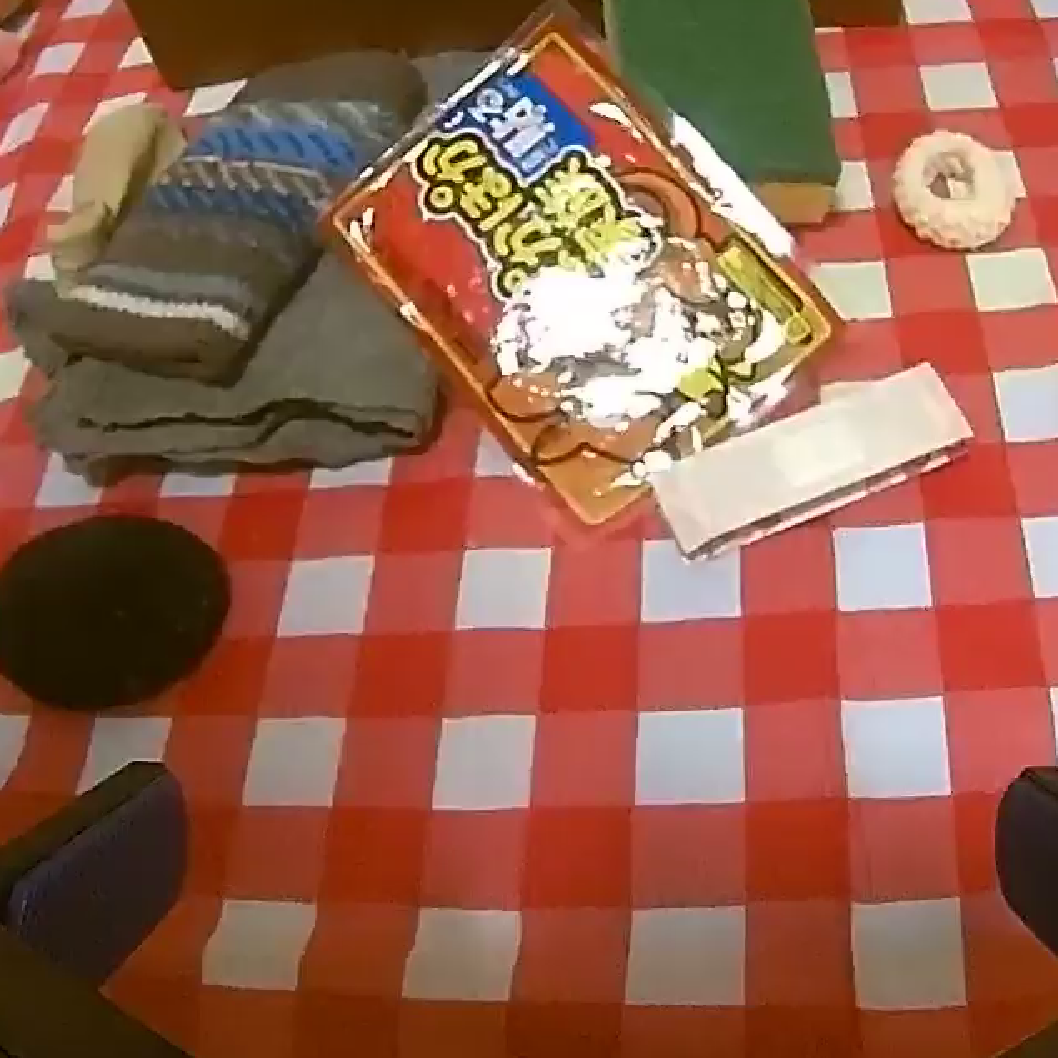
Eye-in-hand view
Q: To reach the white scrunchie, does the striped knit sock need to go left or right, judging by the image?
A: Right
Q: Which way in the image, up or down, should the robot move the grey cloth at (260, 392) to put it at the white scrunchie?
A: Up
Q: Is the striped knit sock found to the left or right of the orange snack packet in this wrist-cam image?
A: Left
Q: in the image, relative to the white paper slip, is the grey cloth at (260, 392) left or right?
A: Left
Q: I'm trying to figure out the layout here. Is the grey cloth at (260, 392) on the left or the right of the green sponge in the photo?
A: Left
Q: Is the grey cloth at (260, 392) located up or down from the green sponge, as seen in the picture?
A: Down
Q: When the white paper slip is moved to the striped knit sock, is the motion up or down in the image?
A: Up
